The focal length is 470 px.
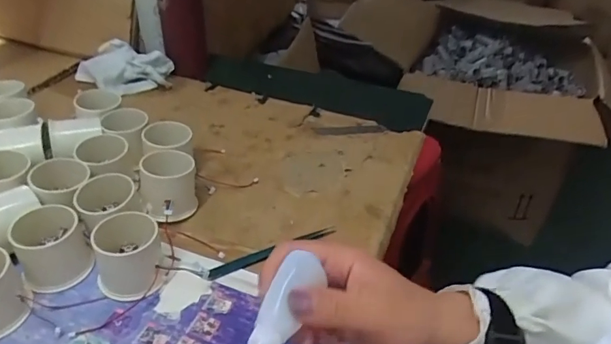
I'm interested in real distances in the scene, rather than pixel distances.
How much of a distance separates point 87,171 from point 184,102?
226 millimetres

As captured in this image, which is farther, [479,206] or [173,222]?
[479,206]

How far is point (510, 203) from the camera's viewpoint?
1431 mm

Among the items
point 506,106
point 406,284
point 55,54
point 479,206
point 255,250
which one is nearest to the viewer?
point 406,284

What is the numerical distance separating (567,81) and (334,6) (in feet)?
3.995

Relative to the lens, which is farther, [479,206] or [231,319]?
[479,206]

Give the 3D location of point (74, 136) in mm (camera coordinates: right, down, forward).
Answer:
(-238, -36, 477)

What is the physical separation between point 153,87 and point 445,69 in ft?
3.564

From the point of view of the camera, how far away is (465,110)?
4.973 feet

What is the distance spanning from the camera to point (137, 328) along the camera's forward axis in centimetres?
35.9

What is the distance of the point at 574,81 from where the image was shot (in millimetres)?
1703

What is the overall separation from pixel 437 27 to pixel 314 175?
52.68 inches

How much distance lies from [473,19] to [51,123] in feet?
4.933

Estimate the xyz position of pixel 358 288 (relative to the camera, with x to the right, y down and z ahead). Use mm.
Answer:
(31, 69, 279)

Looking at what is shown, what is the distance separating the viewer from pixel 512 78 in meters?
1.621

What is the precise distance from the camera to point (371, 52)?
52.54 inches

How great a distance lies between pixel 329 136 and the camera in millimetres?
598

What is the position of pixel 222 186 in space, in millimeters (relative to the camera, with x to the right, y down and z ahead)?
(-89, 15, 499)

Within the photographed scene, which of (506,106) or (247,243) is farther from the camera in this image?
(506,106)

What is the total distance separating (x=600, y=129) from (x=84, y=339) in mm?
1398

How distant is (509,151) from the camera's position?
1300 mm

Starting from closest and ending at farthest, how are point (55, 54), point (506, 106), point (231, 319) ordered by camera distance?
point (231, 319)
point (55, 54)
point (506, 106)

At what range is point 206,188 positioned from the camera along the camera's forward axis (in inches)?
19.38
